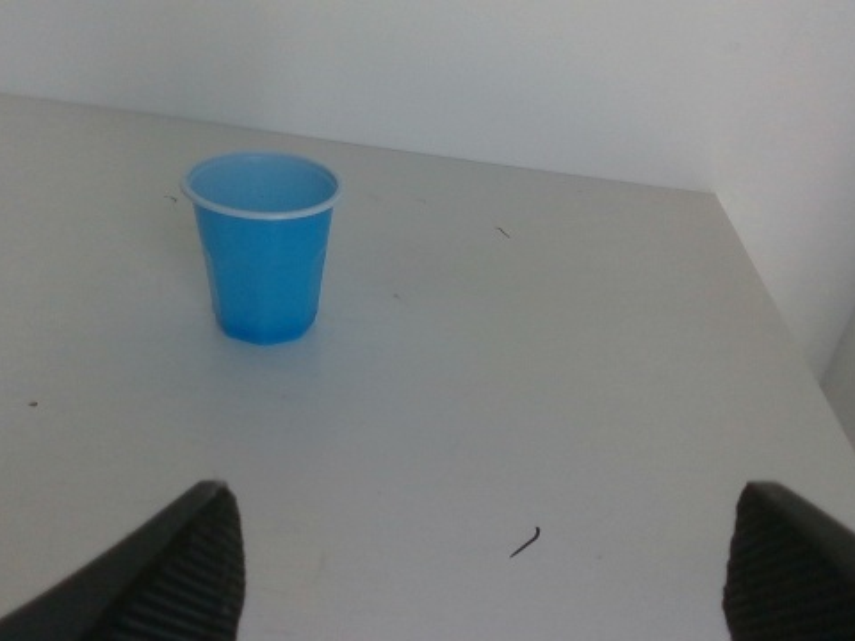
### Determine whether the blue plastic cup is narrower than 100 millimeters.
Yep.

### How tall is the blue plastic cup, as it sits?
78 millimeters.

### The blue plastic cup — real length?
93 millimeters.

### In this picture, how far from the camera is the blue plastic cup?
351 millimeters.

